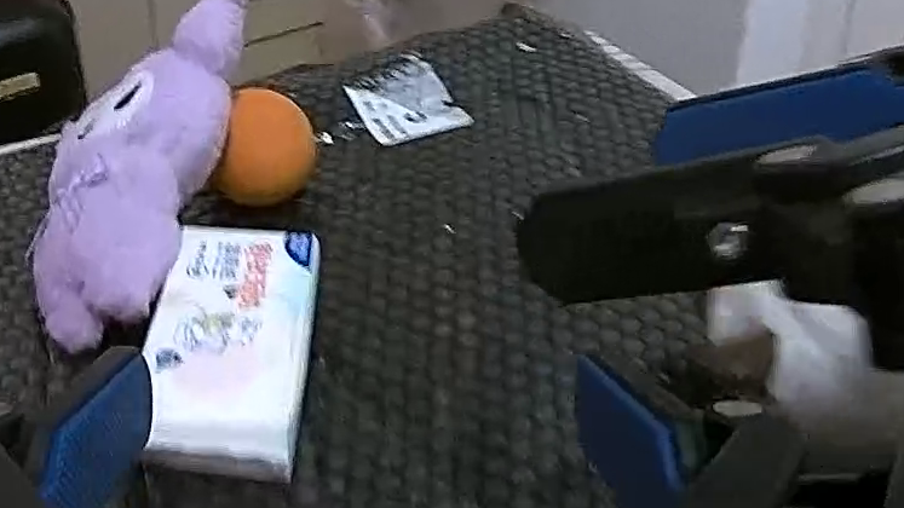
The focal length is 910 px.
If this image were projected onto a see-through screen, is the small white box seen at (226, 347) on the right or left for viewers on the projector's side?
A. right B. left
B.
Could the gripper sweep through the whole right half of the photo and hit the small white box seen at (226, 347)?
A. no B. yes
A.
